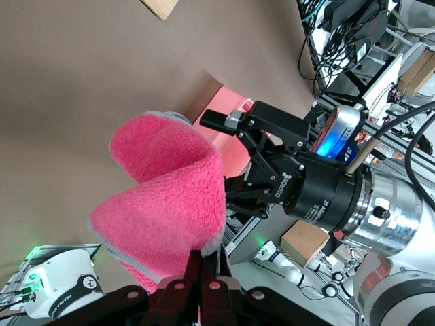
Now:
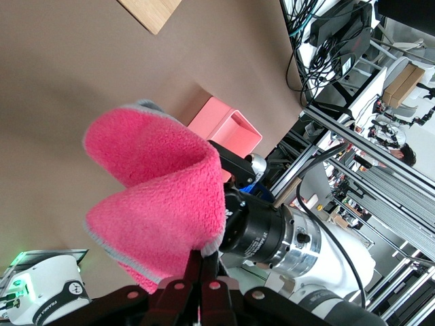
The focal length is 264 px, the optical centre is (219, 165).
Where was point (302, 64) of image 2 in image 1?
[315, 51]
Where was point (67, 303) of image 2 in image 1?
[82, 297]
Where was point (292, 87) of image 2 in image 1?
[305, 75]
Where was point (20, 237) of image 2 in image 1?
[33, 231]
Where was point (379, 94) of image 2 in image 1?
[394, 82]
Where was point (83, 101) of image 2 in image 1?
[91, 91]
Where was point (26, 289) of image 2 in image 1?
[41, 283]
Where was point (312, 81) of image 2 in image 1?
[326, 69]
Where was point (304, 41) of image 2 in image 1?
[317, 26]
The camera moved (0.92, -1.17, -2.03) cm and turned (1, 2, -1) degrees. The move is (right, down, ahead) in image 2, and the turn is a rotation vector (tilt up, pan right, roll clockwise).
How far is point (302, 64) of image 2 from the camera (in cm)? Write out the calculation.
Match in image 1: (315, 51)
Lens distortion: small
Corrected for the turn = (315, 51) rotated by (-1, -2, 1) degrees = (306, 59)
Disparity in y = 59 − 64 = -5 px, too small to triangulate
Depth ≈ 100.1 cm
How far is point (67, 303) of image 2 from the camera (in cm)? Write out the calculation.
Match in image 1: (82, 297)
Lens distortion: small
Corrected for the turn = (82, 297) rotated by (-1, -2, 1) degrees = (66, 303)
Disparity in x = 66 − 67 = -1 px, too small to triangulate
Depth ≈ 66.6 cm
